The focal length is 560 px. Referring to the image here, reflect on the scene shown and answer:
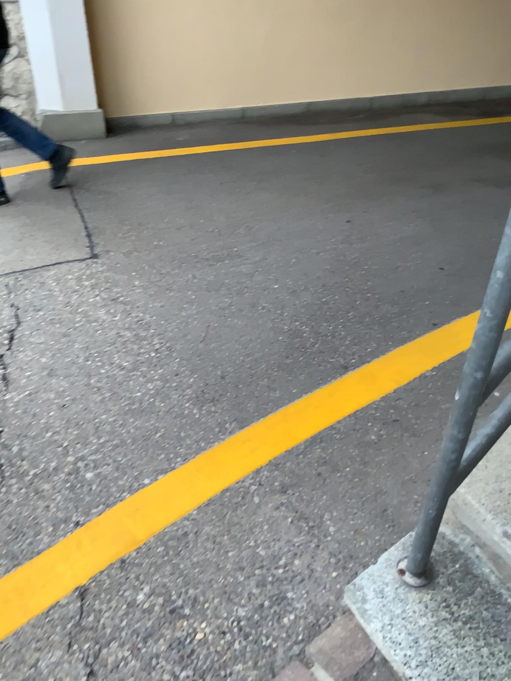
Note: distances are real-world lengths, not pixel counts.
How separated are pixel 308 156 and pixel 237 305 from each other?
2.22 m

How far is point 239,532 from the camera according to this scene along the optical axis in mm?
1496

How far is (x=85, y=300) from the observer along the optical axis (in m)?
2.48

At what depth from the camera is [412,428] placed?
1810 mm

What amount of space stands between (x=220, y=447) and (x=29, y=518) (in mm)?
577

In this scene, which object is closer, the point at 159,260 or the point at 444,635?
the point at 444,635

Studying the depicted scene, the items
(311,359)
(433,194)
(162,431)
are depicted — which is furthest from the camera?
(433,194)

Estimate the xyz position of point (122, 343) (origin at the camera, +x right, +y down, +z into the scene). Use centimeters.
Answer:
(-52, 4, 220)

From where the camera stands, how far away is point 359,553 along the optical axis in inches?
56.5

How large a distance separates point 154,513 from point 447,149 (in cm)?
393

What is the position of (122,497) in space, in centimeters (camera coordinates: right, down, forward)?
(-37, 47, 160)

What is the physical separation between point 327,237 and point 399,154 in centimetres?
170

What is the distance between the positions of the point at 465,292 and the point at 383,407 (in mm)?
925

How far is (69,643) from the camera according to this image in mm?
1271

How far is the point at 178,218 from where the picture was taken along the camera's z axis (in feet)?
10.6

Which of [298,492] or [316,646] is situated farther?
[298,492]

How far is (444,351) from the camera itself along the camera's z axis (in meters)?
2.13

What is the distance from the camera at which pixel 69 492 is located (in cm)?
162

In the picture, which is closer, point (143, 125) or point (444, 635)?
point (444, 635)

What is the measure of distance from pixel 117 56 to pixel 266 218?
235 cm

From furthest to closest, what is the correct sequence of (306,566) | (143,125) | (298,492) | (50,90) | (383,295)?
(143,125) → (50,90) → (383,295) → (298,492) → (306,566)

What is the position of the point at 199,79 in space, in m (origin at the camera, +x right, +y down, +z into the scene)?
(-0.47, -2.18, 4.84)

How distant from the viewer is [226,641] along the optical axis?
4.16 ft
